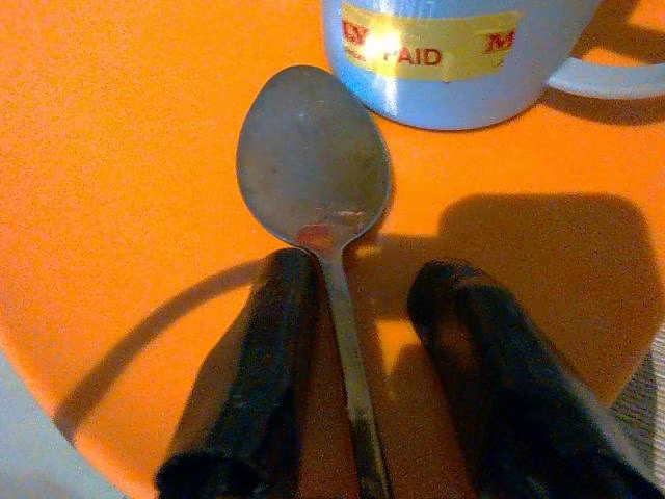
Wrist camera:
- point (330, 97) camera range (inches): 5
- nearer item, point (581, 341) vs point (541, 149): point (581, 341)
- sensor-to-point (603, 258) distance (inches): 4
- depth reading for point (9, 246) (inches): 4
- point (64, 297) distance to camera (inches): 4
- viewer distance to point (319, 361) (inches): 4
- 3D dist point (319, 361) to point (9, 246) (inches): 3
